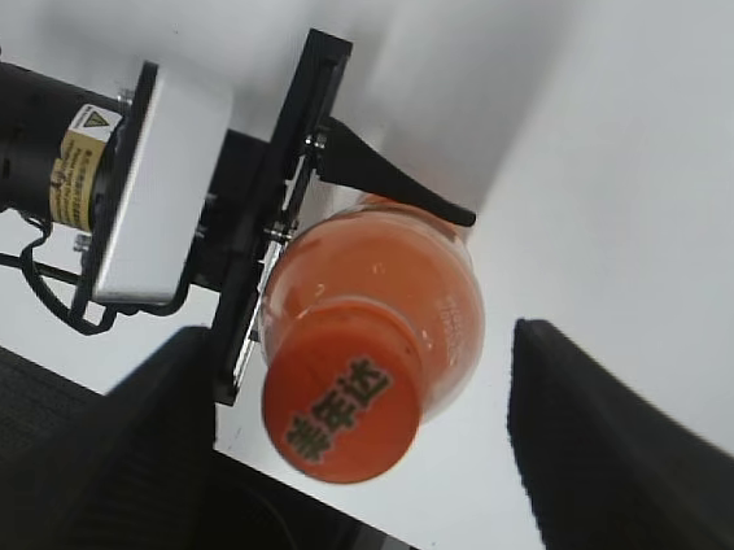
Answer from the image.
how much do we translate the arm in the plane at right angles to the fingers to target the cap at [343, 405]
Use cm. Left 0.4 cm, then down 0.0 cm
